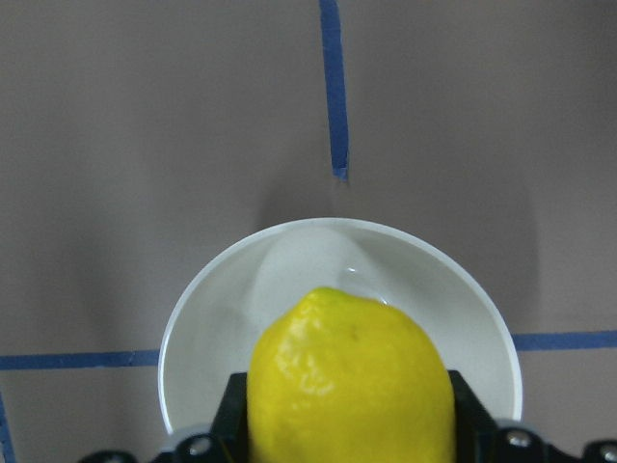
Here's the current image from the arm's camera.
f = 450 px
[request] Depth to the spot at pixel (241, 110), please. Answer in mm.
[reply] Approximately 241 mm.
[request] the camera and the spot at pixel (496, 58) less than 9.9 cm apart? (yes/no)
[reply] no
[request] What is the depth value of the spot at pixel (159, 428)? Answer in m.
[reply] It's about 0.283 m away.
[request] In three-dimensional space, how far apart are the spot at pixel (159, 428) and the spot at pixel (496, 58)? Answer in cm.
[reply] About 28.8 cm.
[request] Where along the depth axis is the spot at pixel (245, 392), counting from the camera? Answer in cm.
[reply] It's 14.0 cm away.
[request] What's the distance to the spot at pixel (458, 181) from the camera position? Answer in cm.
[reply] Looks like 23.3 cm.
